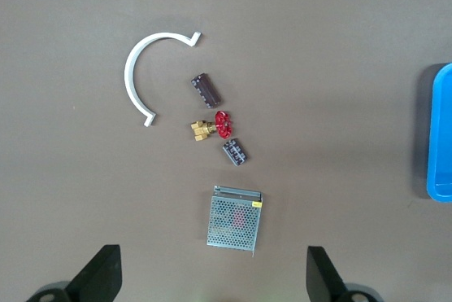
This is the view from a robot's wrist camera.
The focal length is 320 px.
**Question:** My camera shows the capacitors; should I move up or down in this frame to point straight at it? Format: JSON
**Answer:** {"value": "up"}

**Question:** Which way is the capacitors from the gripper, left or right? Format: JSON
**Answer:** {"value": "left"}

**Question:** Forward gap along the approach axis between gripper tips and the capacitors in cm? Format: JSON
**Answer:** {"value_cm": 42.8}

